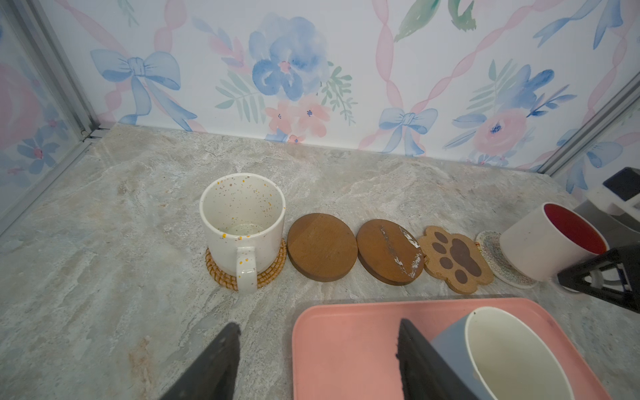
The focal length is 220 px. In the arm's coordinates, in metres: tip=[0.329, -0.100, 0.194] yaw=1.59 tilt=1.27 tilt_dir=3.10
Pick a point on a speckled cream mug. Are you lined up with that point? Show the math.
Speckled cream mug: pixel (242, 222)
Where the gripper would land if lowered vertically: (282, 397)
Gap right in the picture ≈ -0.077 m
Gap up in the picture ≈ 0.179 m
Picture right, in the arm's axes = (cos(yaw), sin(yaw)) = (cos(1.59), sin(1.59)) = (-0.019, 1.000)
Picture up, in the arm's axes = (-sin(yaw), cos(yaw)) = (-1.000, -0.019)
Move = gap right · picture right + gap up · picture up = -0.077 · (-0.019, 1.000) + 0.179 · (-1.000, -0.019) = (-0.178, -0.080) m
Goal = tip + move = (0.329, -0.100) + (-0.178, -0.080) = (0.151, -0.180) m
Distance to move = √((-0.178)² + (-0.080)²) = 0.195 m
Lined up (within 0.02 m)? 0.195 ≥ 0.02, so no
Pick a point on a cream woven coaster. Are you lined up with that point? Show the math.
Cream woven coaster: pixel (492, 249)
Where the gripper would land if lowered vertically: (282, 397)
Gap right in the picture ≈ 0.349 m
Gap up in the picture ≈ 0.195 m
Picture right, in the arm's axes = (cos(yaw), sin(yaw)) = (cos(1.59), sin(1.59)) = (-0.019, 1.000)
Picture up, in the arm's axes = (-sin(yaw), cos(yaw)) = (-1.000, -0.019)
Move = gap right · picture right + gap up · picture up = 0.349 · (-0.019, 1.000) + 0.195 · (-1.000, -0.019) = (-0.202, 0.345) m
Goal = tip + move = (0.329, -0.100) + (-0.202, 0.345) = (0.127, 0.245) m
Distance to move = √((-0.202)² + 0.345²) = 0.400 m
Lined up (within 0.02 m)? 0.400 ≥ 0.02, so no
